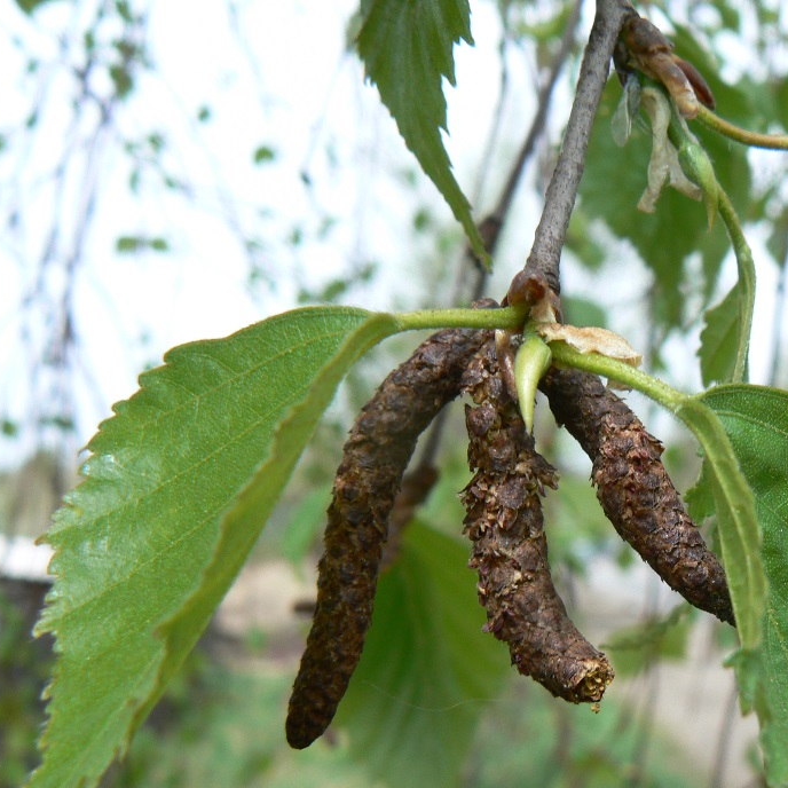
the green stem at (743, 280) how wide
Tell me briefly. Probably around 0.1 centimeters.
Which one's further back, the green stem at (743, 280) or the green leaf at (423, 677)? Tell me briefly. It's the green leaf.
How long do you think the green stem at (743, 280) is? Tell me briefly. About 1.3 centimeters.
